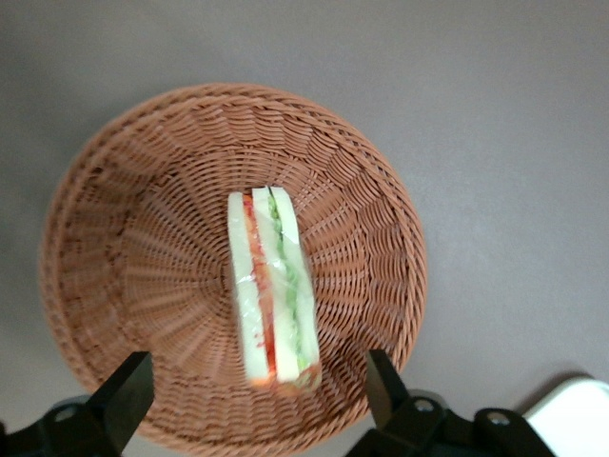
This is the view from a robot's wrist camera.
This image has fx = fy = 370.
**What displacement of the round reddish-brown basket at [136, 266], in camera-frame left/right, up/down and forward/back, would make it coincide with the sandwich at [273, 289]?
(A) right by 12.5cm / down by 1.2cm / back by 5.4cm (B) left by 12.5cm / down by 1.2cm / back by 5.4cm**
A

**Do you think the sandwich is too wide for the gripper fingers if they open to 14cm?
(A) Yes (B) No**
B

